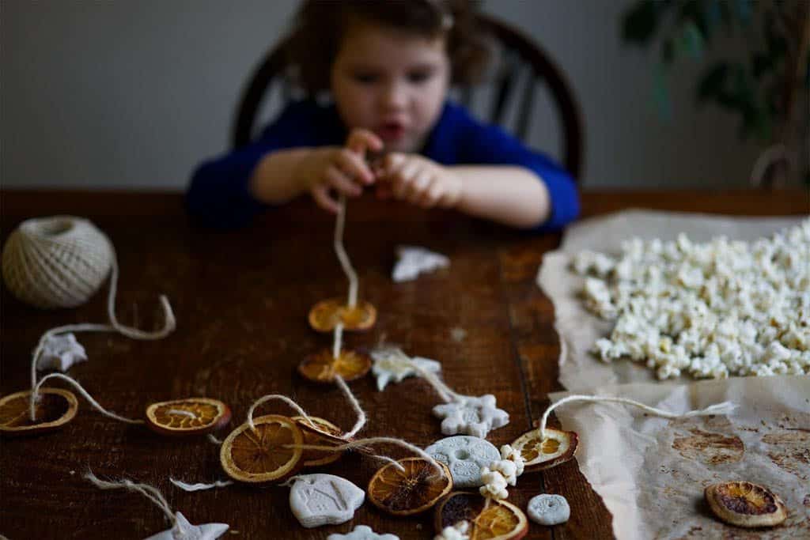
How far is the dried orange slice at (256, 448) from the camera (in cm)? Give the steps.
Edge pixels: (219, 450), (302, 450)
True span ≈ 6.8 cm
Span in the image = 302 - 219 = 83 px
Focal length ≈ 780 px
Distance = focal length * true span / span in the image = 780 * 6.8 / 83 = 63.9 cm
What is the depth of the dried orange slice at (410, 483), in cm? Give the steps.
Edge pixels: (367, 498), (450, 472)
True span ≈ 6.7 cm
Span in the image = sqrt((450 - 367)^2 + (498 - 472)^2) = 87 px
Distance = focal length * true span / span in the image = 780 * 6.7 / 87 = 60.1 cm
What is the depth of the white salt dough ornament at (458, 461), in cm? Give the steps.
Edge pixels: (425, 451), (499, 451)
True span ≈ 5.9 cm
Span in the image = 499 - 425 = 74 px
Distance = focal length * true span / span in the image = 780 * 5.9 / 74 = 62.2 cm
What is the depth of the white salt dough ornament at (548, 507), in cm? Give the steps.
Edge pixels: (526, 509), (570, 509)
True span ≈ 3.2 cm
Span in the image = 570 - 526 = 44 px
Distance = focal length * true span / span in the image = 780 * 3.2 / 44 = 56.7 cm
